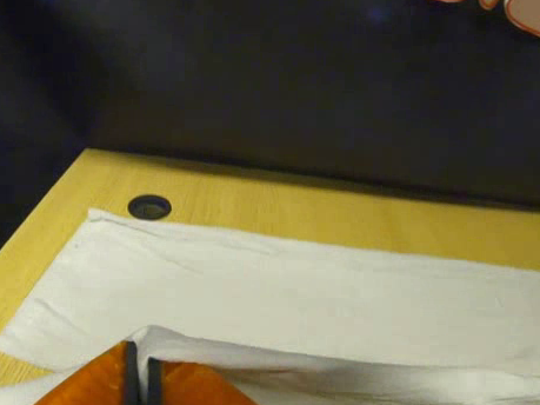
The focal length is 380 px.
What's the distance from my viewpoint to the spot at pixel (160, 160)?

~52.2 centimeters

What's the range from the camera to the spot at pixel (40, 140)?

~46.1 centimeters

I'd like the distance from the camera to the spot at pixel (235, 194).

~48.2 centimeters

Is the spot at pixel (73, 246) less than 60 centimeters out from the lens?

yes

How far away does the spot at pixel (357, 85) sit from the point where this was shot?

~45.7 centimeters

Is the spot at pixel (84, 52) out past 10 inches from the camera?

yes

